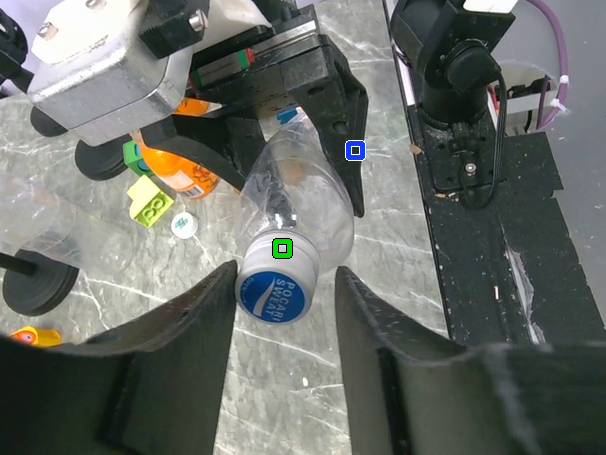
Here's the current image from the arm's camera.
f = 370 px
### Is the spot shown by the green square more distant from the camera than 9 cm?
yes

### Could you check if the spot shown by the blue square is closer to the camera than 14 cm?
no

